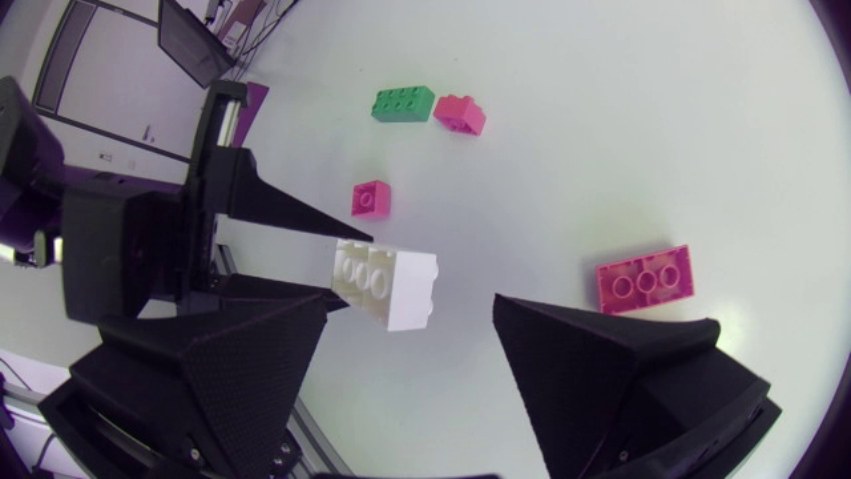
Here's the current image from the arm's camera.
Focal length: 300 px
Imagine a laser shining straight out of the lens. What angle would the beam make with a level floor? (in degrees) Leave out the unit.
56
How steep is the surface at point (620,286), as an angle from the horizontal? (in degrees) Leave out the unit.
5
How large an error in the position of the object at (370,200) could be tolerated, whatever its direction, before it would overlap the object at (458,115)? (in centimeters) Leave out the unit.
7.5
